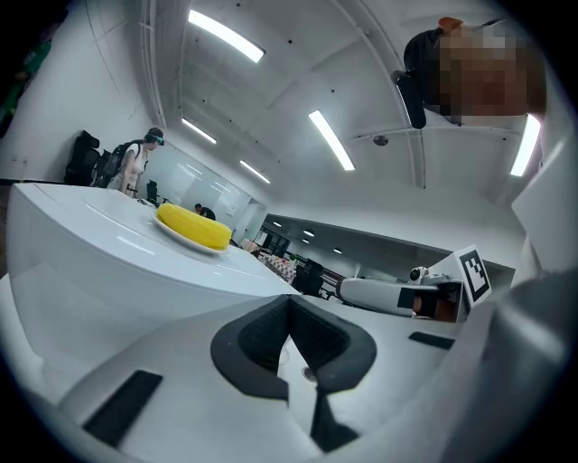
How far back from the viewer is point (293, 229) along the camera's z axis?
19.612ft

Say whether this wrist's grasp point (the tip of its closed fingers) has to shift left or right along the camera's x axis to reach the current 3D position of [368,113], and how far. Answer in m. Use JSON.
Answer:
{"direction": "right", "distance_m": 1.401}

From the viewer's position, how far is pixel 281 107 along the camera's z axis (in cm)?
249.0

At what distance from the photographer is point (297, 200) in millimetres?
4774

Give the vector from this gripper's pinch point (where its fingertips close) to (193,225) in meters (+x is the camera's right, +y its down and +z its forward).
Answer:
(-0.173, -0.059, 0.100)

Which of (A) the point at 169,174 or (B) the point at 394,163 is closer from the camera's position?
(B) the point at 394,163

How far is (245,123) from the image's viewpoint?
11.292 feet

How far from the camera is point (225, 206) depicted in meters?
4.925

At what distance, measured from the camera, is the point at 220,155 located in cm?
454.6

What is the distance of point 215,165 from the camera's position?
4.499 m

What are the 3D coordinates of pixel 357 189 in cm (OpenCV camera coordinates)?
(186.7, -107.7, 339.1)

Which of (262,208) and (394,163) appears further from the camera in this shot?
(262,208)

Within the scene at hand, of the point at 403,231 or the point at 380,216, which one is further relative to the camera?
the point at 380,216

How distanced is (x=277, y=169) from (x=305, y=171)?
4.871 feet

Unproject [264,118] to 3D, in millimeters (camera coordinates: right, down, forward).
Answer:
(-649, -2964, 3049)

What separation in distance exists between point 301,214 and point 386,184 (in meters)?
2.671

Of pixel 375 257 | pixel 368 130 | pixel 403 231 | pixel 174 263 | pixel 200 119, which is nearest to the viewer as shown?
pixel 174 263

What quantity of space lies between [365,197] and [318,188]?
157.5 centimetres

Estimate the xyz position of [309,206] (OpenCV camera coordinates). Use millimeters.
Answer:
(682, -732, 4358)

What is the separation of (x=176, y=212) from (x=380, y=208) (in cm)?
363.6

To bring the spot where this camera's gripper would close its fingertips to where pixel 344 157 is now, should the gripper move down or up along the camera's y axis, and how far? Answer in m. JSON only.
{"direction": "up", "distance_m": 1.254}

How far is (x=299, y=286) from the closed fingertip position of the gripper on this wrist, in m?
2.149

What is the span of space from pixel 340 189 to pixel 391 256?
3.785 m

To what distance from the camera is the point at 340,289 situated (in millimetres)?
151

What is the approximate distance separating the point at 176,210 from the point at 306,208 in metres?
4.332

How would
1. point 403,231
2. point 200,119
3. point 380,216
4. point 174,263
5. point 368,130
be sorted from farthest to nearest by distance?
point 200,119, point 380,216, point 403,231, point 368,130, point 174,263

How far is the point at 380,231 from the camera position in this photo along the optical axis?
2771 mm
